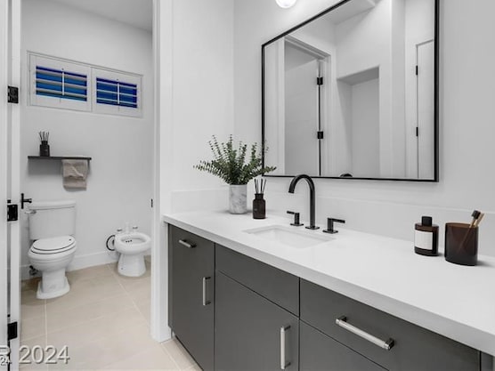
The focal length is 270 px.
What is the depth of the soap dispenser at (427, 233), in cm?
91.9
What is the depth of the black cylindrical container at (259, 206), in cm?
159.3
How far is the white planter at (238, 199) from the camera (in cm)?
174.5
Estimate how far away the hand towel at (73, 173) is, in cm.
281.4
